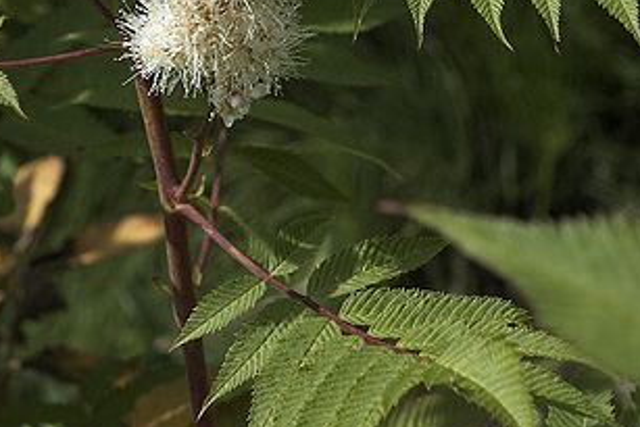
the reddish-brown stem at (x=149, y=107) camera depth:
79.7 cm
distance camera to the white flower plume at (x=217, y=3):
75.4 cm
